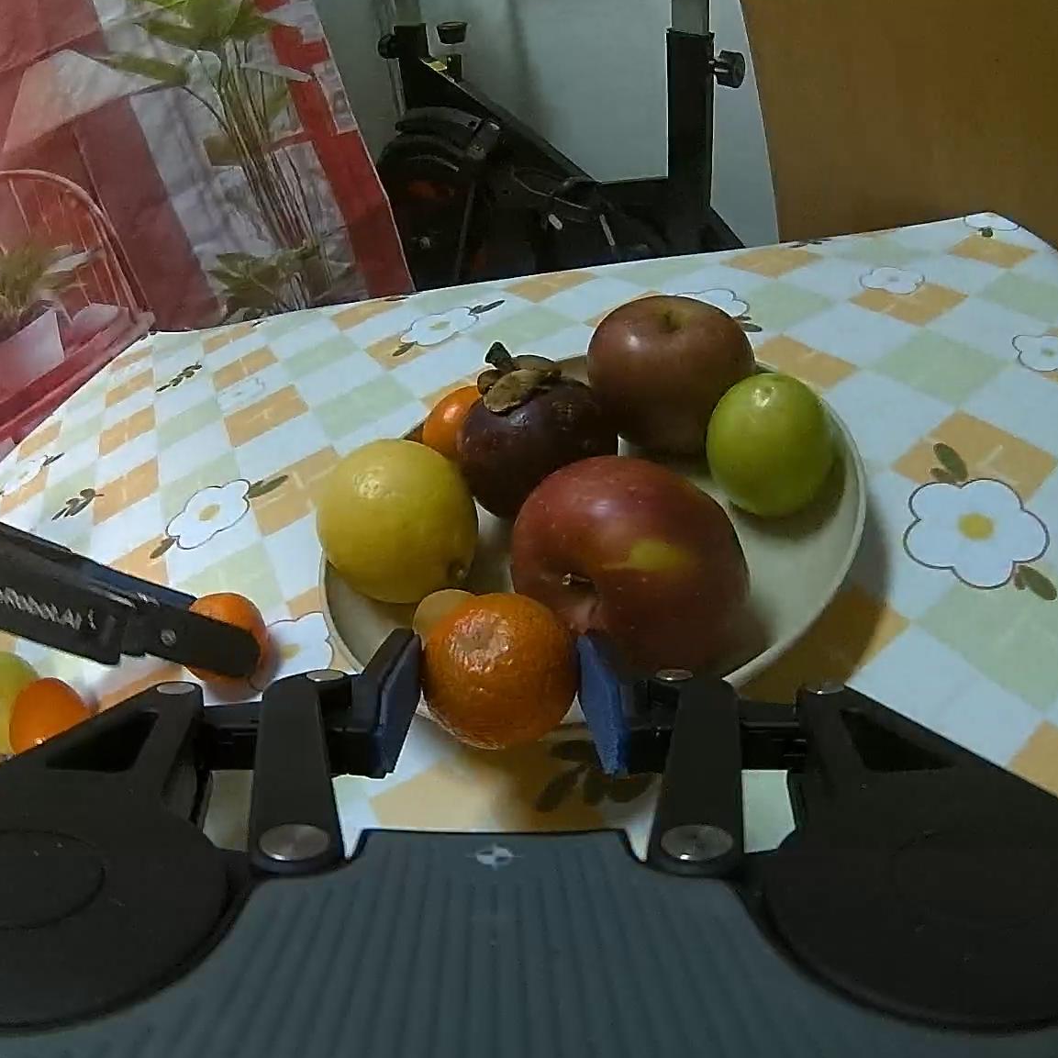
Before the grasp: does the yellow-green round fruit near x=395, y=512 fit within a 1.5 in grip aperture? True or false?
false
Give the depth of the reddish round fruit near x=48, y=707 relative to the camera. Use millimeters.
212 mm
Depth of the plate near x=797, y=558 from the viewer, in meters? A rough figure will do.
0.20 m
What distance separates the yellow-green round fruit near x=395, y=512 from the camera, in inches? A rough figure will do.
8 in
